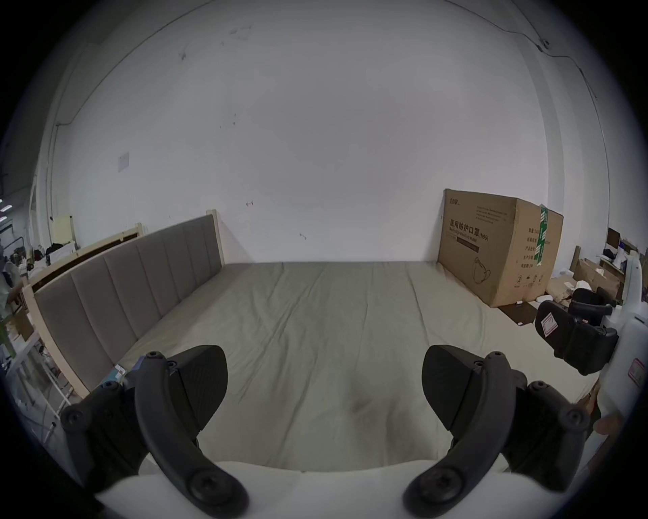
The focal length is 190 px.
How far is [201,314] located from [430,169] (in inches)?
57.60

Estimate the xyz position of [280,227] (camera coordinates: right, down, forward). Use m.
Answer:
(-0.276, -0.204, 1.175)

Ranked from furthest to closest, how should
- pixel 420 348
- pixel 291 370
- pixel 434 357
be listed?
1. pixel 420 348
2. pixel 291 370
3. pixel 434 357

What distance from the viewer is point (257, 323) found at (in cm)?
64.7

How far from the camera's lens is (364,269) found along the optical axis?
110.1 cm

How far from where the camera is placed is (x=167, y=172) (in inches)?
40.36

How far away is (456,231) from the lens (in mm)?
969

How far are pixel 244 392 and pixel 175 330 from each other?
1.386ft

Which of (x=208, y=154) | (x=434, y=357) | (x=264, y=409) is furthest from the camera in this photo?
(x=208, y=154)

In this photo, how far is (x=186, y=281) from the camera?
2.727 feet

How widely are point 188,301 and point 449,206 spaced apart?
5.155 ft

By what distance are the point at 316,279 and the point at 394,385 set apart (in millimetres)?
662

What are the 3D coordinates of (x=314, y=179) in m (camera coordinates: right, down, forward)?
(-0.056, -0.478, 1.066)

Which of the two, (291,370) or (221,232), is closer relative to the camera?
(291,370)

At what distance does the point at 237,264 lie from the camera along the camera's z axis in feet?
4.00

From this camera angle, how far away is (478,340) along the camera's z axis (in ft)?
1.58

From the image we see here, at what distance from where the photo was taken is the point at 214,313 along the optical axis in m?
0.70

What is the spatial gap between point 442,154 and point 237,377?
1497 mm

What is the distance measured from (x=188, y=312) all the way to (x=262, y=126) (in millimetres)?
1094

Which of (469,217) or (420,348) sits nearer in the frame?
(420,348)

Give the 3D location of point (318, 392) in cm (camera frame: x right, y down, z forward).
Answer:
(-1.3, 32.1, 39.5)

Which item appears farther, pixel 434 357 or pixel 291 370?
pixel 291 370

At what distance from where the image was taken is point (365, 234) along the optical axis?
1175 millimetres
